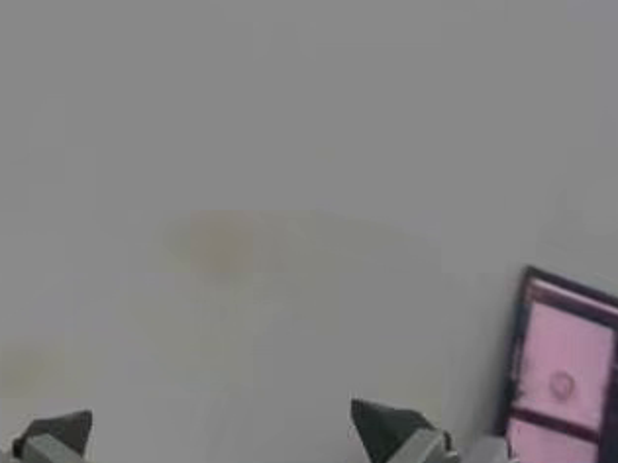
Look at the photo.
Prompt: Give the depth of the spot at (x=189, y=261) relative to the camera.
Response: 65.4 centimetres

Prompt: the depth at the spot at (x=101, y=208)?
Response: 62.8 centimetres

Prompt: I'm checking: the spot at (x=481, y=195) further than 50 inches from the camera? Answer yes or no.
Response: no

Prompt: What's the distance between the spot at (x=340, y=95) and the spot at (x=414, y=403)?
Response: 34.3 centimetres

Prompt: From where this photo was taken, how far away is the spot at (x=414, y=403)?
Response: 72.9 centimetres

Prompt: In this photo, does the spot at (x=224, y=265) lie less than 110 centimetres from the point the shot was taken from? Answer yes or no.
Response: yes

